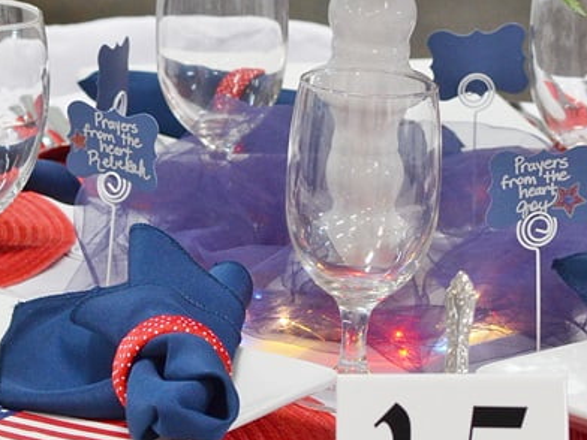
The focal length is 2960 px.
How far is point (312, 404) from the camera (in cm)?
166.0
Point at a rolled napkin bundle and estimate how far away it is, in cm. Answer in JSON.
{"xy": [134, 346], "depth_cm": 159.2}
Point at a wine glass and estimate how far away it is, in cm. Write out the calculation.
Location: (361, 187)
Endpoints: (354, 368), (369, 72)
Apparent size = sqrt((369 - 354)^2 + (368 - 72)^2) = 296 px
Actual size: about 16.0 cm
Depth = focal length * actual size / apparent size = 2960 * 16.0 / 296 = 160.0 cm
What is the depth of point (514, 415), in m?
1.440
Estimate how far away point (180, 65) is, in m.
1.960
